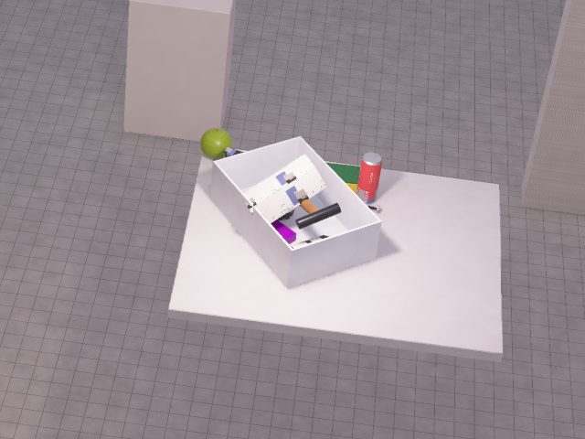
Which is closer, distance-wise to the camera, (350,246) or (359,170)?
(350,246)

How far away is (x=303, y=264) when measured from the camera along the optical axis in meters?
3.954

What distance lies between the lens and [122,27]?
6.086 meters

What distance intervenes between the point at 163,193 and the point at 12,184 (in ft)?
1.598

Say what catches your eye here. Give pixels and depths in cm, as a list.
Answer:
- hammer [315,213]: 397.3 cm
- box [285,188]: 401.8 cm

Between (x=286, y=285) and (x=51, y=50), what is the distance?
226.6 cm

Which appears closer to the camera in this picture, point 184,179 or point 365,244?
point 365,244

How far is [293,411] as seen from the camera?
4656 mm

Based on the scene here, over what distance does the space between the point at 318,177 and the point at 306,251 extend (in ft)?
0.687

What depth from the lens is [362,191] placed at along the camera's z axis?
423.2 cm

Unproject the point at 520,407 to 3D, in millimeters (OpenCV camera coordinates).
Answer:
(660, 544, 4759)

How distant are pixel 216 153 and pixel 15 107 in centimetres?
154.9

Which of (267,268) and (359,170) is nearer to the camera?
(267,268)

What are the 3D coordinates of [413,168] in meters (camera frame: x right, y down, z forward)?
(0.412, -0.173, 5.595)

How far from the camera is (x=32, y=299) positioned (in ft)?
16.090

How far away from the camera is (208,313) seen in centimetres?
387.7

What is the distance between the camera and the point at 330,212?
3978 millimetres

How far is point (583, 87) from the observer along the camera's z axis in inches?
203.54
